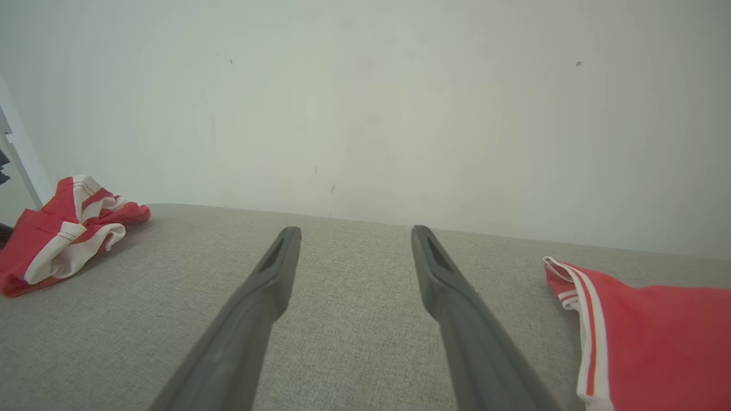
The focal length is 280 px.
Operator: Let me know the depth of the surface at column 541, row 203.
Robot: about 0.409 metres
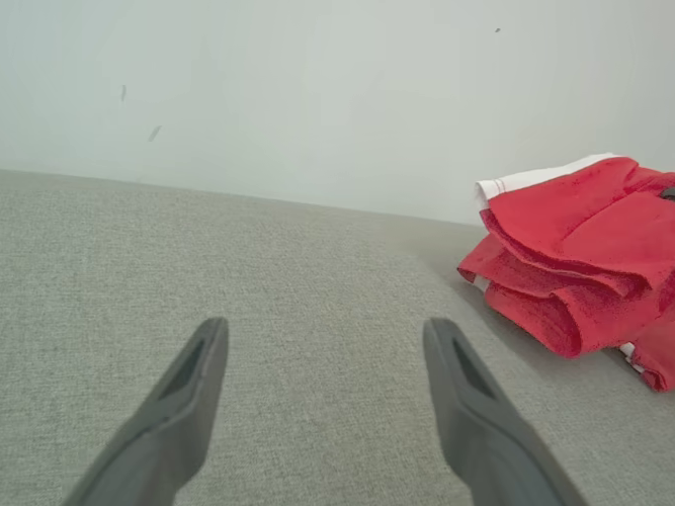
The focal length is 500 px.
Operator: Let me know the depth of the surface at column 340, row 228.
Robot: about 0.425 metres
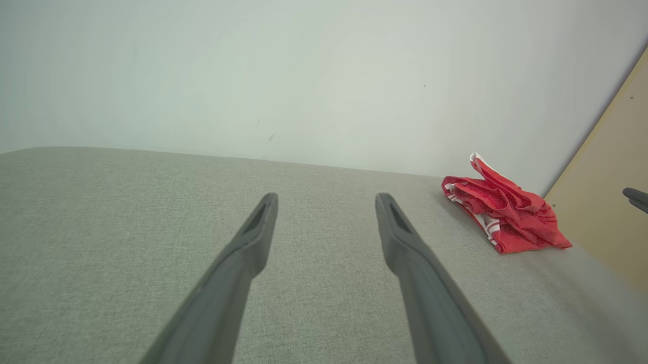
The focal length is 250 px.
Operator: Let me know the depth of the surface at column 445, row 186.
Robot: about 0.473 metres
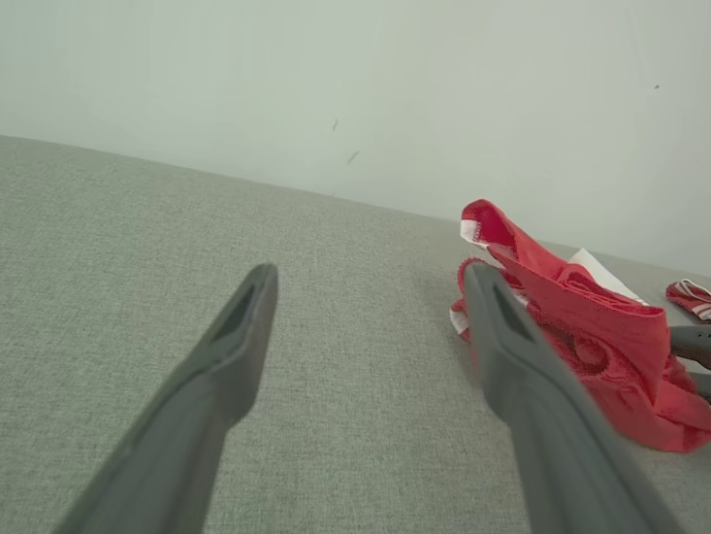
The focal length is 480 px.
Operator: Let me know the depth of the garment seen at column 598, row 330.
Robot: about 0.269 metres
